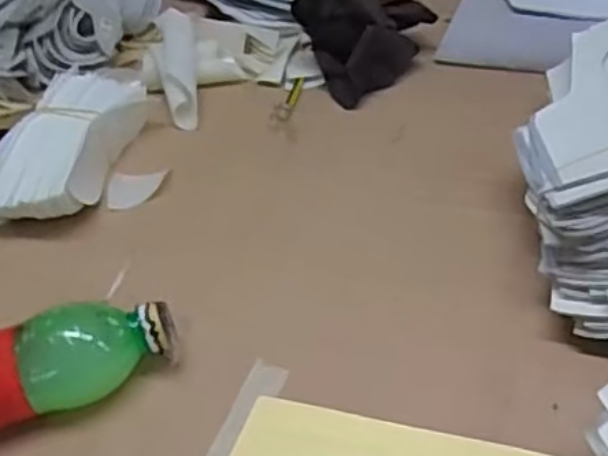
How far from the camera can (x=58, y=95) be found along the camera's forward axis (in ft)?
2.100

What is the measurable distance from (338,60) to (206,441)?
0.340 meters

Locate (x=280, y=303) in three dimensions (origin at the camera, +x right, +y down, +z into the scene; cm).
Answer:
(-1.5, 4.9, 52.2)

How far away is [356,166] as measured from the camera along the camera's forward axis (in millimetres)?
615

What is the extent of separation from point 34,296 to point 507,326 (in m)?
0.315

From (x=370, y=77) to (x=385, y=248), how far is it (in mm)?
182

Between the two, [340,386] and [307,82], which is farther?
[307,82]

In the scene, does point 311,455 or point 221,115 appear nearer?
point 311,455

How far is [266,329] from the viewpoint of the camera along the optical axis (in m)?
0.507

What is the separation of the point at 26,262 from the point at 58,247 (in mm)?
23

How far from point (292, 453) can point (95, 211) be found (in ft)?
0.865

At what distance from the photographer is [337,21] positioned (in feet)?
2.142

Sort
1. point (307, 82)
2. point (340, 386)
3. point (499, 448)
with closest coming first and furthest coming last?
point (499, 448) → point (340, 386) → point (307, 82)

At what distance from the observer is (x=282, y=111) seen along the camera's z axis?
669 millimetres

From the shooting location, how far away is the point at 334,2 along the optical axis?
65.0 centimetres

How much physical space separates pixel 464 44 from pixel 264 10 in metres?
0.188

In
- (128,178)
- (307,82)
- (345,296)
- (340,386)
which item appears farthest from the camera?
(307,82)

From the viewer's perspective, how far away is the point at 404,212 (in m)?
0.572

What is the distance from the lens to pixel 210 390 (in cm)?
48.1

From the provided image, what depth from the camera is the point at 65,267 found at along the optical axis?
1.886 ft

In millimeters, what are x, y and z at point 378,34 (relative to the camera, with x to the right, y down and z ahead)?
(62, -159, 658)

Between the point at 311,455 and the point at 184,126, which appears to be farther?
the point at 184,126

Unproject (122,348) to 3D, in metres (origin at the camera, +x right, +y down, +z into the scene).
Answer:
(-0.106, 0.071, 0.482)
